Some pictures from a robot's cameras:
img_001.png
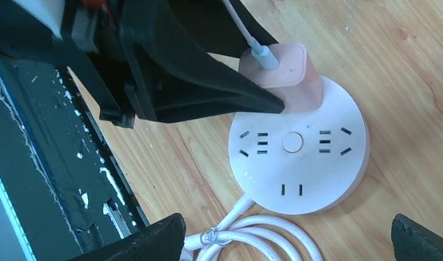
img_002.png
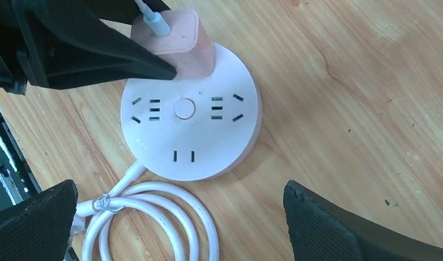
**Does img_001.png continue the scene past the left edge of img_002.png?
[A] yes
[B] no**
[A]

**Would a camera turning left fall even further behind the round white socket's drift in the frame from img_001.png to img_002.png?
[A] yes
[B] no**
[B]

